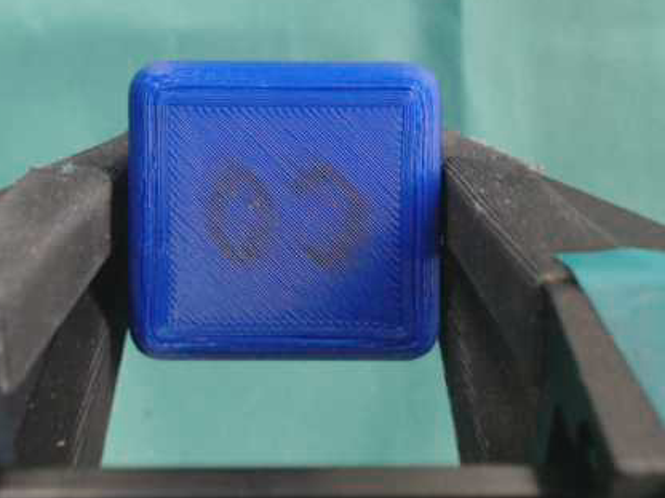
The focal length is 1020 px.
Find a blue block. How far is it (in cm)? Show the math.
Pixel: (286, 179)
Edge pixels: (130, 209), (437, 209)
Span in the image = 437 - 130 = 307 px
Physical span ≈ 4.1 cm
Depth = focal length * physical span / span in the image = 1020 * 4.1 / 307 = 13.6 cm
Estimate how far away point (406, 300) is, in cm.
13.6
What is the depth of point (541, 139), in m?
0.378
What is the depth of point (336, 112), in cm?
13.7
